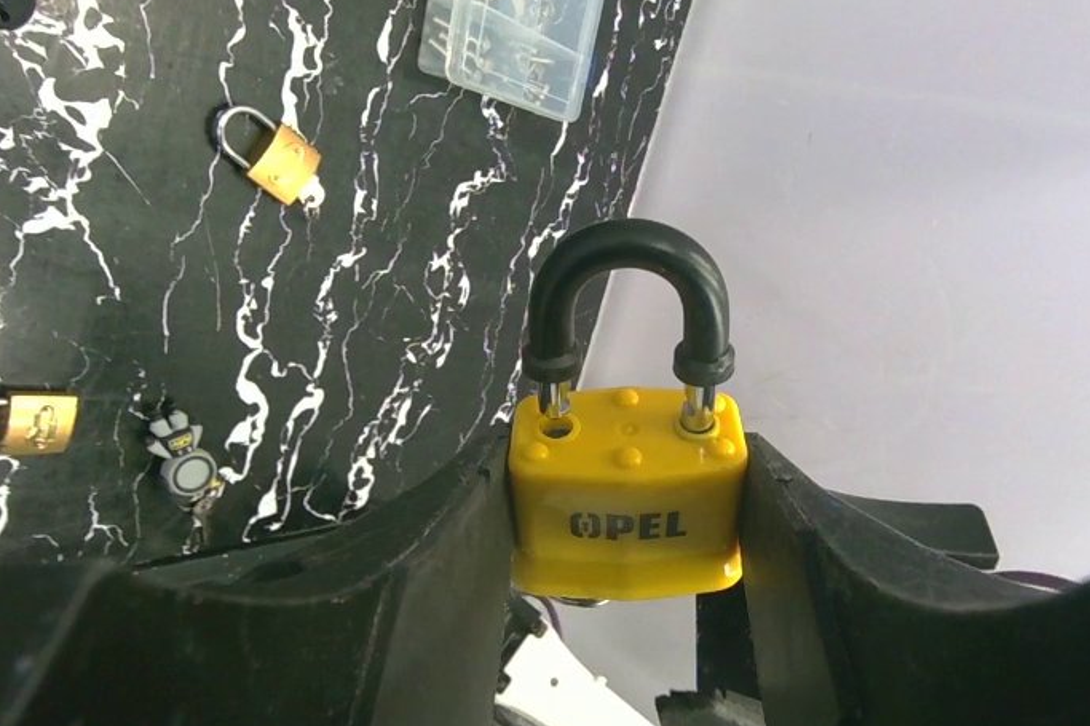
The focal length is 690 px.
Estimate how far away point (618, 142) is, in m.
0.684
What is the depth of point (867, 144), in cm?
68.2
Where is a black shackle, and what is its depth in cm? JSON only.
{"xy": [623, 244], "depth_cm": 10.7}
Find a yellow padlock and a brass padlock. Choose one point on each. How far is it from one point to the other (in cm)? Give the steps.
Yellow padlock: at (627, 457), depth: about 12.1 cm
Brass padlock: at (31, 414), depth: about 32.2 cm
Gap in the image plane: about 28.5 cm
Depth gap = 32.2 - 12.1 = 20.1 cm
Total distance = sqrt(gap in the image plane^2 + depth gap^2) = sqrt(28.5^2 + 20.1^2) = 34.9 cm
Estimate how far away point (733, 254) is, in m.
0.741
